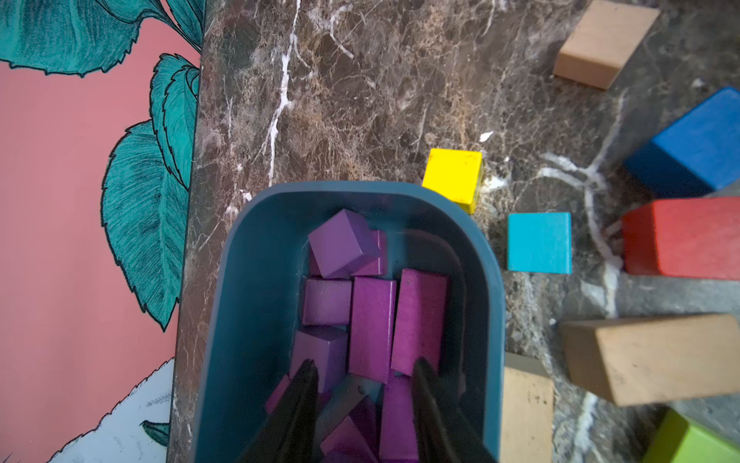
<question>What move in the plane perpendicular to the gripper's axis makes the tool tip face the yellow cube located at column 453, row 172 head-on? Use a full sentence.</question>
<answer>Depth aside, aligning with the yellow cube located at column 453, row 172 needs a move of 5.1 centimeters right and 4.6 centimeters up.</answer>
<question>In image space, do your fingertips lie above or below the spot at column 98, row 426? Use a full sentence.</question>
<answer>In the picture, the fingertips are above the spot at column 98, row 426.</answer>
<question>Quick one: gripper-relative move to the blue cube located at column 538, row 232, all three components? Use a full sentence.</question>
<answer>For the jaws to reach the blue cube located at column 538, row 232, they need to travel 9.3 centimeters right, 2.2 centimeters up and 5.9 centimeters forward.</answer>
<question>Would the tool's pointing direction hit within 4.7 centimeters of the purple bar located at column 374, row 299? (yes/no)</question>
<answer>yes</answer>
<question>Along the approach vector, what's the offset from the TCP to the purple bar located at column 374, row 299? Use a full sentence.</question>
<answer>For the fingertips to be even with the purple bar located at column 374, row 299, the arm must advance 7.1 centimeters.</answer>
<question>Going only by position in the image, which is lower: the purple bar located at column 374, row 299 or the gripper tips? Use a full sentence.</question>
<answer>In the image, the gripper tips appear lower than the purple bar located at column 374, row 299.</answer>
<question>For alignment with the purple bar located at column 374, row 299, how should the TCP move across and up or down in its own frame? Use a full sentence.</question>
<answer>The alignment correction needed for the purple bar located at column 374, row 299 in the gripper's own frame is 0.7 centimeters right and 3.3 centimeters down.</answer>
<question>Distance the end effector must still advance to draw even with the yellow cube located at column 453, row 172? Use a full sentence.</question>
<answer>In the gripper's forward direction, the gap from the tips to the yellow cube located at column 453, row 172 measures 8.3 centimeters.</answer>
